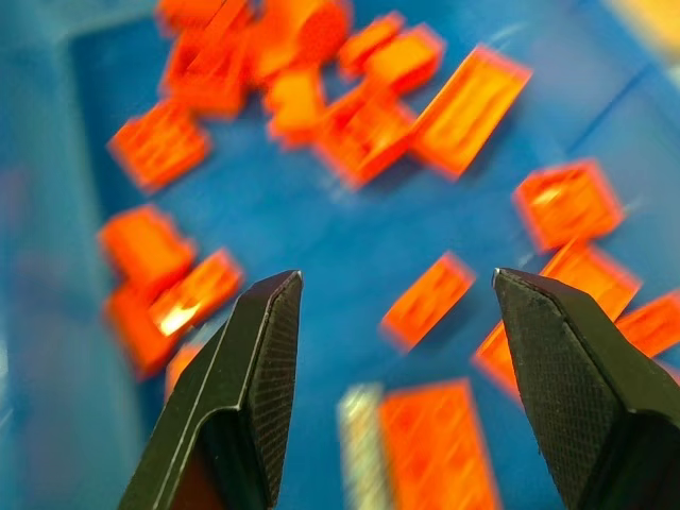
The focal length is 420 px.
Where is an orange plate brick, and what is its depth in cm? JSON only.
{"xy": [461, 117], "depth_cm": 19.3}
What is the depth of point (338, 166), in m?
0.19
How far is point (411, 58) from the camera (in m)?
0.20
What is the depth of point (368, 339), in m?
0.16
